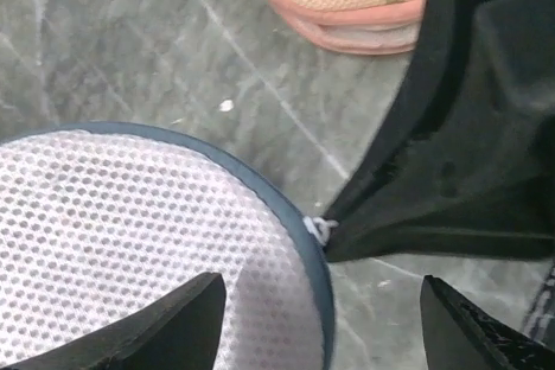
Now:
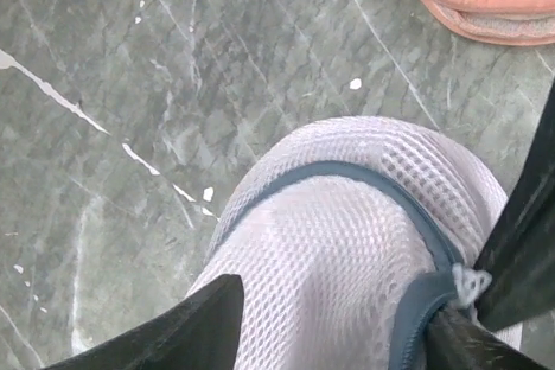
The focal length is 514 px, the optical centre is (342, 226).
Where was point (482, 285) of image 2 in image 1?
moved
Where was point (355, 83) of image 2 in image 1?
[226, 105]
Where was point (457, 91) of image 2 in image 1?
[329, 103]
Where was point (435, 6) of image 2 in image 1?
[297, 21]
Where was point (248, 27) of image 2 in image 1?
[103, 56]
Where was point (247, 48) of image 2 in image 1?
[105, 78]
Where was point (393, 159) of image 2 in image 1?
moved
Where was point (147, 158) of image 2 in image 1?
hidden
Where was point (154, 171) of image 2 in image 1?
hidden
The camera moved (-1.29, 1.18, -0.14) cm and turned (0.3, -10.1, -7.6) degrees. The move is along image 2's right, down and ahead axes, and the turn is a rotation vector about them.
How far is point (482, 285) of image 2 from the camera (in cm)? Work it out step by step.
Match in image 1: it moved, so can't triangulate
Depth by eye ~ 13.1 cm
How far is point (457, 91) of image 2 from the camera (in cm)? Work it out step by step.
Match in image 1: (329, 103)
Lens distortion: small
Corrected for the turn = (329, 103) rotated by (-0.3, 10.1, 7.6) degrees = (436, 110)
Disparity in x = 436 - 457 = -21 px
Pixels from centre = 436 - 342 = 94 px
Depth = (focal length * move right - pixels from centre * move ahead) / disparity = (514 * (-1.29) - 94 * (-0.14)) / (-21) = (-663.06 - (-13.16)) / (-21) = -649.9 / (-21) = 30.9 cm
